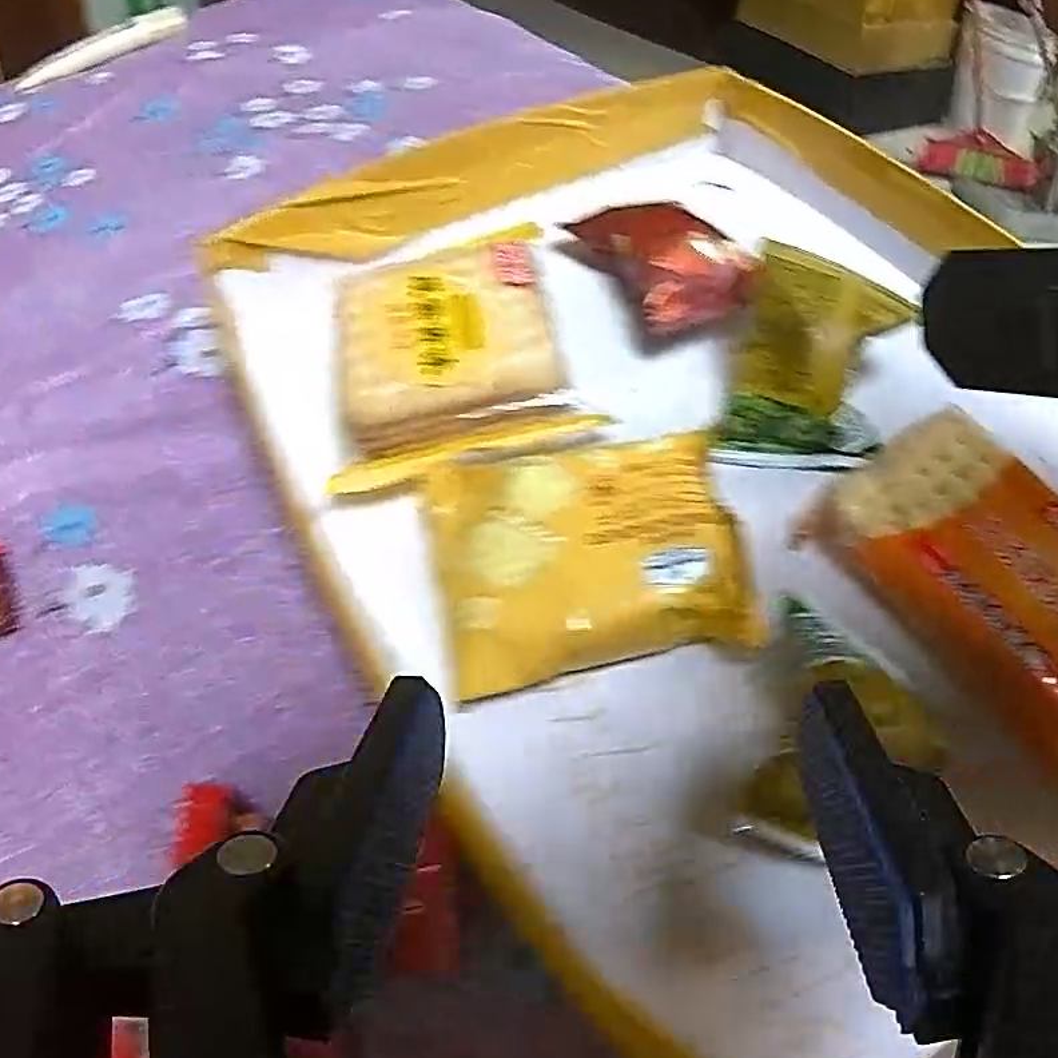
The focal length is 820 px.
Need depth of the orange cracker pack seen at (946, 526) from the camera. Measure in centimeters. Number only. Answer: 19.8
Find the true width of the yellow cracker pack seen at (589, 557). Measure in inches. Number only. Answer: 2.8
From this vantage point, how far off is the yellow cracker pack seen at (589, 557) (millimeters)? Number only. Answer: 187
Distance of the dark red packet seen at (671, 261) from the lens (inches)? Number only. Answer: 10.0
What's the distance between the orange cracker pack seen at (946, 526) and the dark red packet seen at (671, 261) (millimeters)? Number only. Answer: 120
